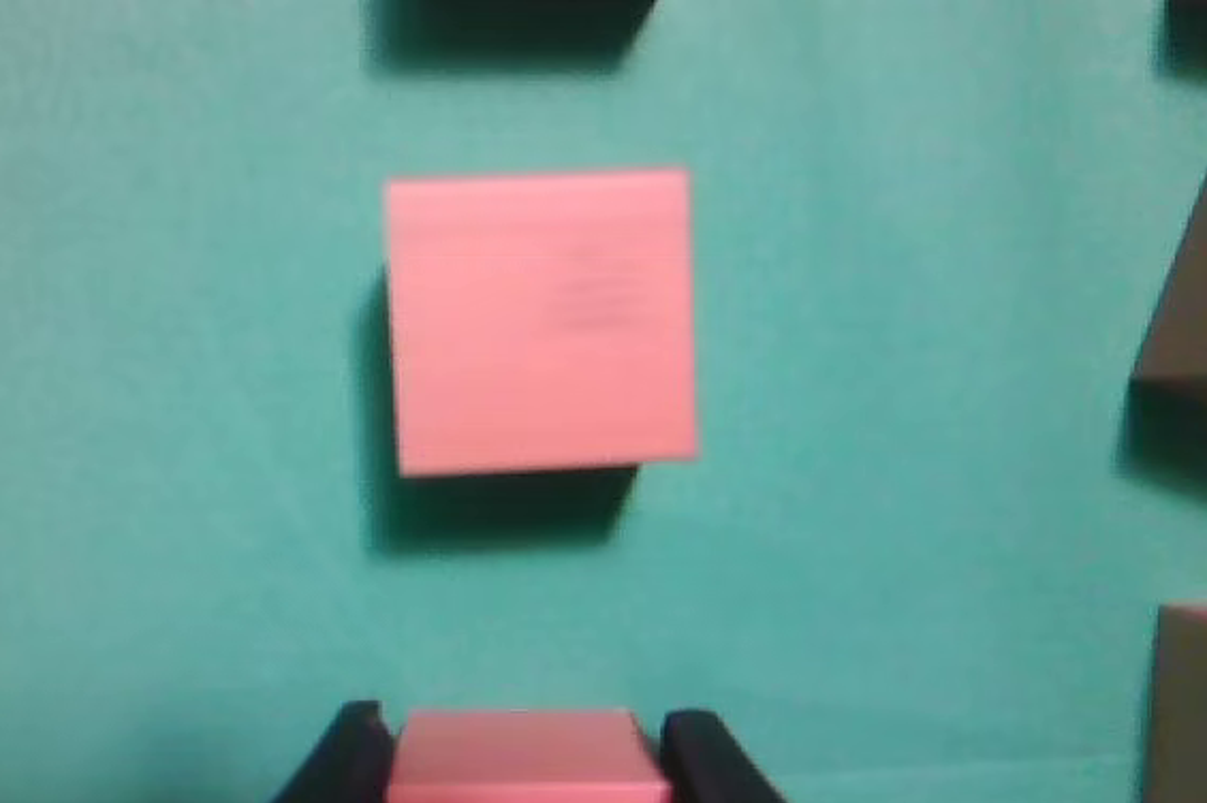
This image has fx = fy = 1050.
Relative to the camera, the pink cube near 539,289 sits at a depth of 10 centimeters.
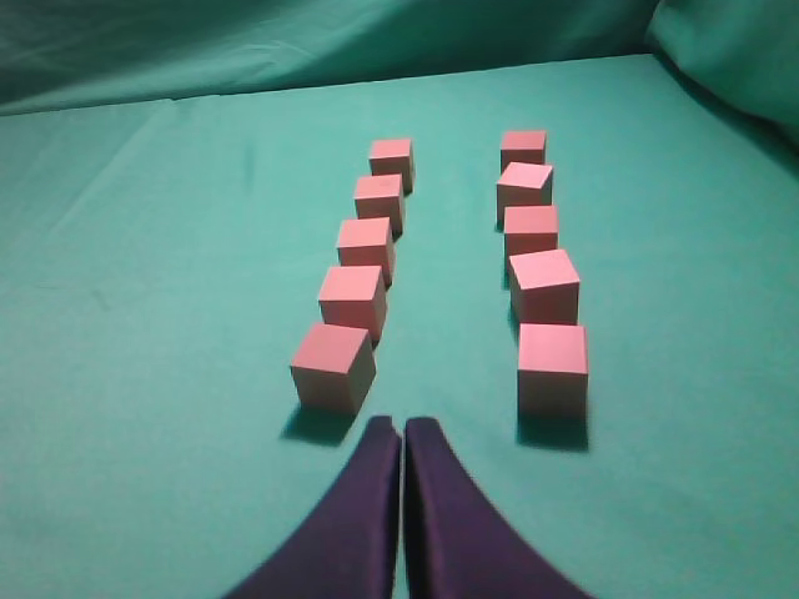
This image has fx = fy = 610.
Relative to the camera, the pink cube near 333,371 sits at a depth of 28 centimeters.
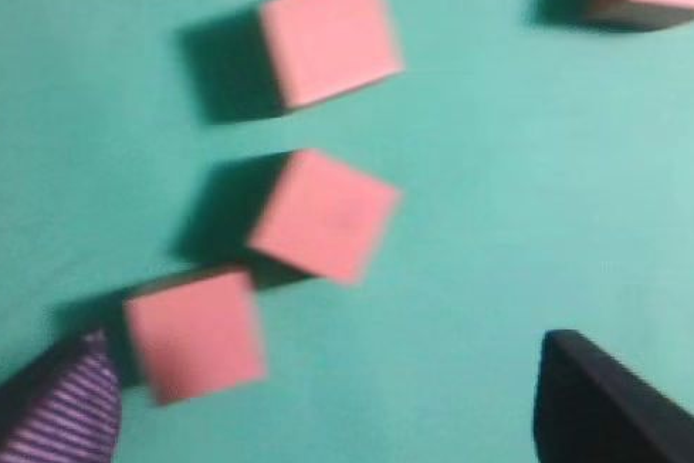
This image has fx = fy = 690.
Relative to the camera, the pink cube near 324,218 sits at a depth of 20 centimeters.
